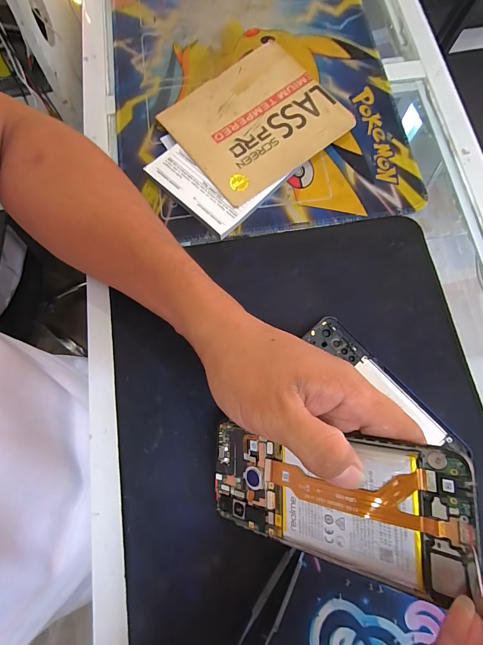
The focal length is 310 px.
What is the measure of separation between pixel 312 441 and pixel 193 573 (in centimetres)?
16.7

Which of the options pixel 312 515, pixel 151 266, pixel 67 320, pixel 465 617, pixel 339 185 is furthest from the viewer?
pixel 67 320

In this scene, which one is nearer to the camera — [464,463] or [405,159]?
[464,463]

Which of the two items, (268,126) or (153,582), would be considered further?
(268,126)

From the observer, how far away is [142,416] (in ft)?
0.847

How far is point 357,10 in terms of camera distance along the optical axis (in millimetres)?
370

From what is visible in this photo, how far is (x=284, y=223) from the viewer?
29.9cm

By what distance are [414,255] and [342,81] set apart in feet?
0.711

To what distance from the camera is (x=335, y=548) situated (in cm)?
17.3

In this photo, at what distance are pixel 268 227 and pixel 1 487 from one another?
0.281 m

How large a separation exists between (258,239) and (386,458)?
21.0 cm

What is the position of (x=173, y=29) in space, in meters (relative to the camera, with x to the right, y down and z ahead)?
(-0.079, -0.337, 0.361)

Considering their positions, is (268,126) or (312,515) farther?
(268,126)

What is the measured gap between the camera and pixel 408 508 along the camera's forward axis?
155 mm

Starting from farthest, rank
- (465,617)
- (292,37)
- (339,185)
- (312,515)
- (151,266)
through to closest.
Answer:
(292,37) → (339,185) → (151,266) → (312,515) → (465,617)

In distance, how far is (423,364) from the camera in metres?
0.275

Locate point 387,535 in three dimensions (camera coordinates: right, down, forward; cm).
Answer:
(7.4, 10.8, 15.9)

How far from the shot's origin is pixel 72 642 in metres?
1.047

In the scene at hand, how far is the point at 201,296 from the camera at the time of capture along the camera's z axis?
202 mm

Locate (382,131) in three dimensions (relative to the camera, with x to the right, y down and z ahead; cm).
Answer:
(14.7, -19.9, 32.7)

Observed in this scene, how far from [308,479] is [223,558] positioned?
109 millimetres

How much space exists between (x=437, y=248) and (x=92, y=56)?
1.834 ft

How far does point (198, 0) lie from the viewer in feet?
1.211
